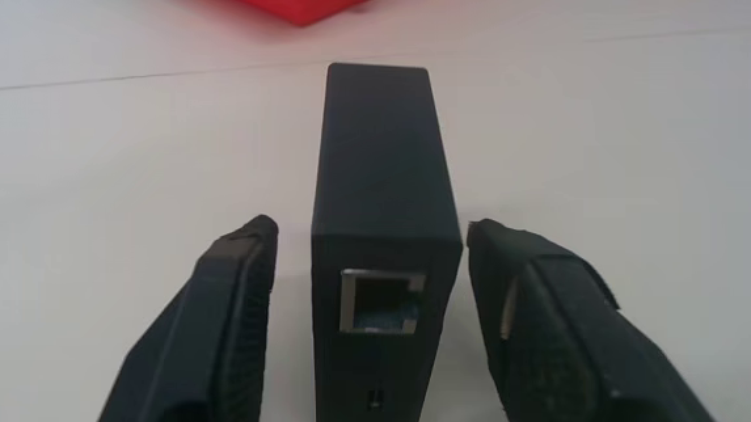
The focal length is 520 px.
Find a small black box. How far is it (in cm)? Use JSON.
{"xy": [383, 249], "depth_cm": 7.9}
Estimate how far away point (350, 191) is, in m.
0.086
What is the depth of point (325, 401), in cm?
10.0
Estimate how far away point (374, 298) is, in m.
0.085
